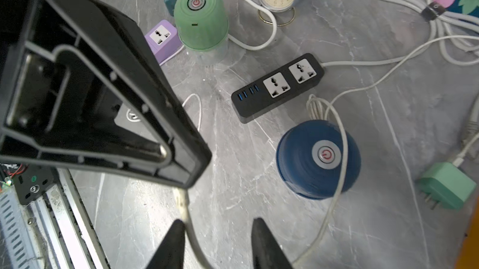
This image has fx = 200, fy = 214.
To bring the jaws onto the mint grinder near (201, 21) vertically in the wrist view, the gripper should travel 7 centimetres up.
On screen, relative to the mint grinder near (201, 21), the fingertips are lower.
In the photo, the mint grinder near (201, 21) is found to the left of the gripper.
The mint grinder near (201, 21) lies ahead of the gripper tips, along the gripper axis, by 27 centimetres.
